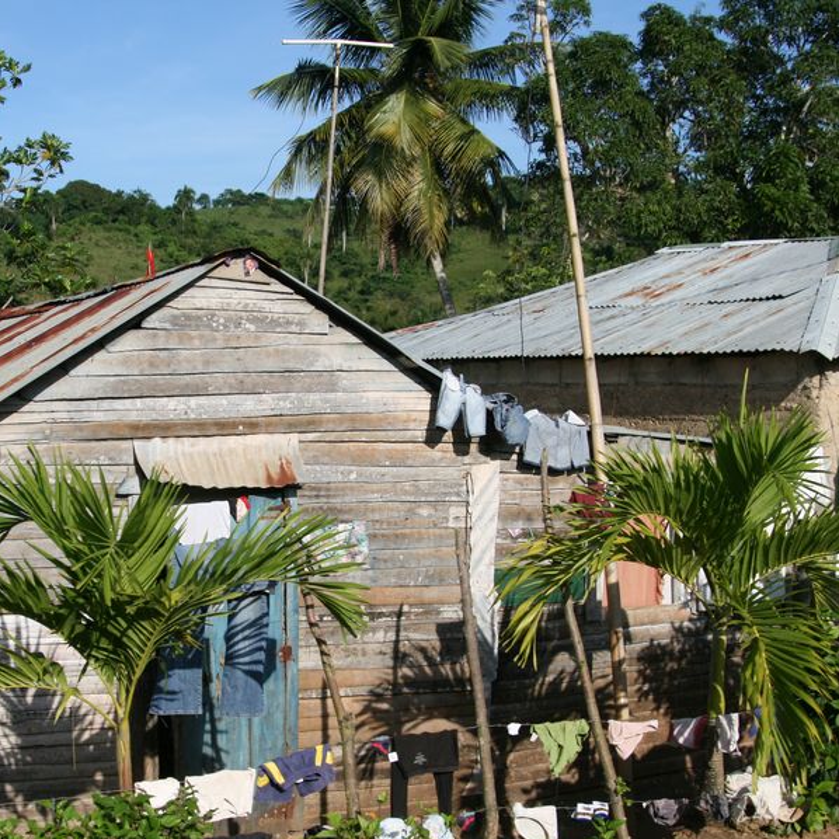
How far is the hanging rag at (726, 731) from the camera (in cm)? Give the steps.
Opposite edges: (728, 713), (730, 754)
Real span ≈ 23.9 cm
Span in pixels = sqrt((730 - 728)^2 + (754 - 713)^2) = 41 px
Focal length ≈ 1160 px
Distance from the camera = focal length * real span / span in pixels = 1160 * 23.9 / 41 = 676.2 cm
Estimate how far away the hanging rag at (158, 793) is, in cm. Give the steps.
Opposite edges: (135, 791), (181, 785)
Real span ≈ 25.1 cm
Span in pixels = sqrt((181 - 135)^2 + (791 - 785)^2) = 46 px
Distance from the camera = focal length * real span / span in pixels = 1160 * 25.1 / 46 = 633.0 cm
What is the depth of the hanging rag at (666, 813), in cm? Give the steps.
Opposite edges: (643, 806), (688, 806)
Real span ≈ 26.5 cm
Span in pixels = 688 - 643 = 45 px
Distance from the camera = focal length * real span / span in pixels = 1160 * 26.5 / 45 = 683.1 cm
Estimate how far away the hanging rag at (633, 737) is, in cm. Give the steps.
Opposite edges: (607, 728), (658, 728)
Real span ≈ 30.8 cm
Span in pixels = 658 - 607 = 51 px
Distance from the camera = focal length * real span / span in pixels = 1160 * 30.8 / 51 = 700.5 cm
